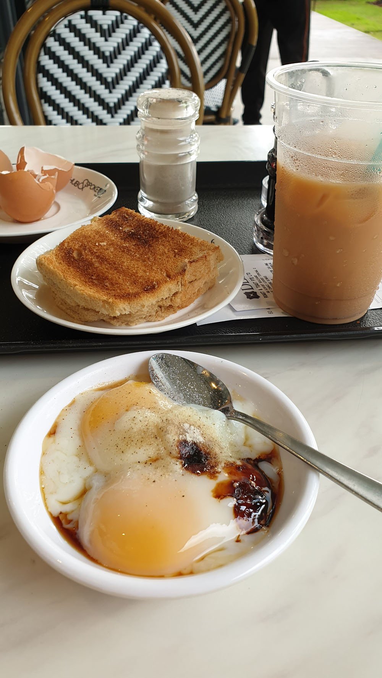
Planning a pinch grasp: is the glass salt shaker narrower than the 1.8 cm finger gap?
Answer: Nope.
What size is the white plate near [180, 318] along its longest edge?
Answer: I'd guess 13.8 cm.
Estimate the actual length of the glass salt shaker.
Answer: 9.6 cm end to end.
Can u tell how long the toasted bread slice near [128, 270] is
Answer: I'd say 11.0 cm.
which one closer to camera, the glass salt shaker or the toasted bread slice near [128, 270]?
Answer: Pretty sure it's the toasted bread slice.
